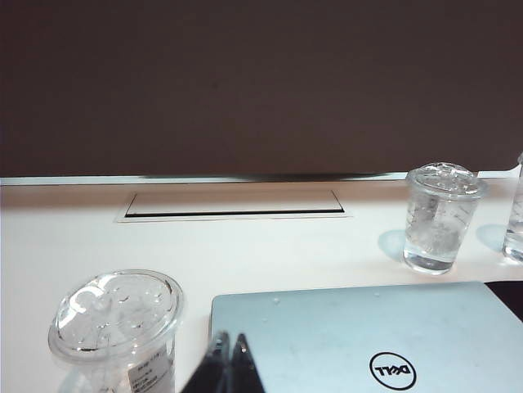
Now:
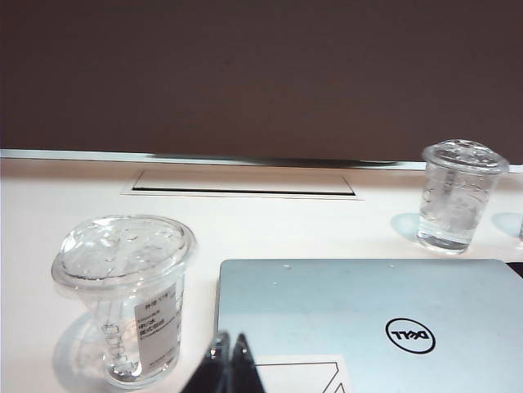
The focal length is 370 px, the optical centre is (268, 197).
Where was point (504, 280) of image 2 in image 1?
[484, 305]
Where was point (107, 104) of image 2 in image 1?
[97, 130]
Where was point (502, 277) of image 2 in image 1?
[482, 302]
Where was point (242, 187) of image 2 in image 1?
[233, 208]
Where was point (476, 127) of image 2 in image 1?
[461, 137]
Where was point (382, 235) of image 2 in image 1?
[370, 256]
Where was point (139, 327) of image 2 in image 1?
[133, 387]
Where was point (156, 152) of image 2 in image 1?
[149, 174]
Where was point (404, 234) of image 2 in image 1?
[391, 254]
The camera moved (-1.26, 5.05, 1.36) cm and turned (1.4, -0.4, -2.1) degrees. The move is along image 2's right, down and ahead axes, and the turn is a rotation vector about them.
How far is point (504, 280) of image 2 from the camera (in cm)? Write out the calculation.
Same point in image 1: (484, 305)
Lens distortion: small
With the camera's turn undone = (484, 305) rotated by (-1.4, 0.4, 2.1) degrees = (485, 323)
Disparity in y = 323 − 280 = 43 px
Pixels from centre = 323 − 197 = 126 px
Depth = (focal length × move down − pixels from centre × move ahead) ÷ disparity = (370 × 5.05 − 126 × 1.36) ÷ 43 = (1868.5 − 171.36) ÷ 43 = 1697.14 ÷ 43 = 39.5 cm
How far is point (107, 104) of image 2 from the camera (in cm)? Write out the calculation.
Same point in image 1: (97, 130)
Lens distortion: small
With the camera's turn undone = (97, 130) rotated by (-1.4, 0.4, 2.1) degrees = (103, 133)
Disparity in y = 133 − 104 = 29 px
Pixels from centre = 133 − 197 = -64 px
Depth = (focal length × move down − pixels from centre × move ahead) ÷ disparity = (370 × 5.05 − (-64) × 1.36) ÷ 29 = (1868.5 − (-87.04)) ÷ 29 = 1955.54 ÷ 29 = 67.4 cm
